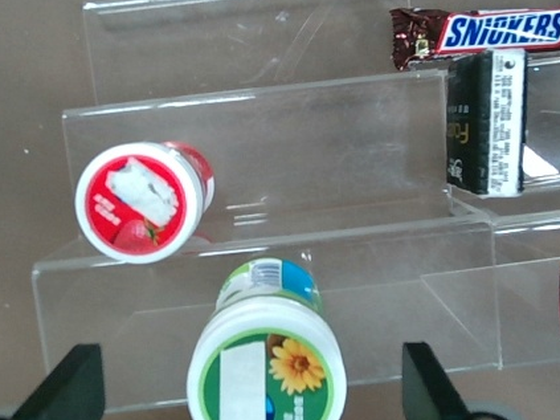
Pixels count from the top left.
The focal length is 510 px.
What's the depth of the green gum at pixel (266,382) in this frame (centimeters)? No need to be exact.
17 centimeters

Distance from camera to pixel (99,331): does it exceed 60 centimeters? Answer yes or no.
no

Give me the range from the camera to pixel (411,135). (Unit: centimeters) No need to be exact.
31 centimeters

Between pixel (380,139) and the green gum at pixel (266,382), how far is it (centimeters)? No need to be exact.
18 centimeters

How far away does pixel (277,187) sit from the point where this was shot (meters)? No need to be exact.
0.32 meters

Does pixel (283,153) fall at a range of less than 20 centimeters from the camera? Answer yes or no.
no

